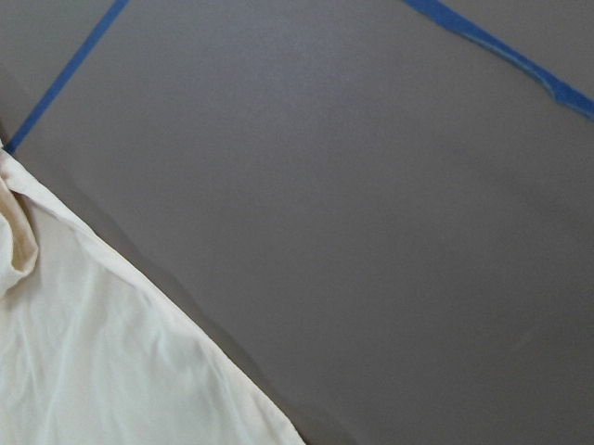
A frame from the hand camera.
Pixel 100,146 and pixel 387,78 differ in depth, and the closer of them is pixel 387,78.
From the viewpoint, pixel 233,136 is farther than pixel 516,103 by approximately 5 centimeters.
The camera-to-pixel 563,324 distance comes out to 18 centimeters.
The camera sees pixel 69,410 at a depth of 26 centimeters.
